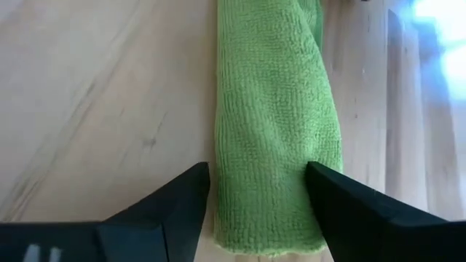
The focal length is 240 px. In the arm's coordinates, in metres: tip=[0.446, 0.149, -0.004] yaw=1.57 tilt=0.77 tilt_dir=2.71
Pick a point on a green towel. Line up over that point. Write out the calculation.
Green towel: at (277, 129)
Going straight down, the gripper lands at: (256, 172)
Error right in the image ≈ 0.005 m
Error up in the image ≈ 0.017 m
Image right, in the arm's axes = (cos(yaw), sin(yaw)) = (cos(1.57), sin(1.57)) = (0.001, 1.000)
Image up, in the arm's axes = (-sin(yaw), cos(yaw)) = (-1.000, 0.001)
Move = error right × image right + error up × image up = 0.005 × (0.001, 1.000) + 0.017 × (-1.000, 0.001) = (-0.017, 0.005) m
New position = tip + move = (0.446, 0.149) + (-0.017, 0.005) = (0.429, 0.154) m
Distance to move = √((-0.017)² + 0.005²) = 0.018 m
Lined up to begin with (within 0.02 m)? 0.018 < 0.02, so yes
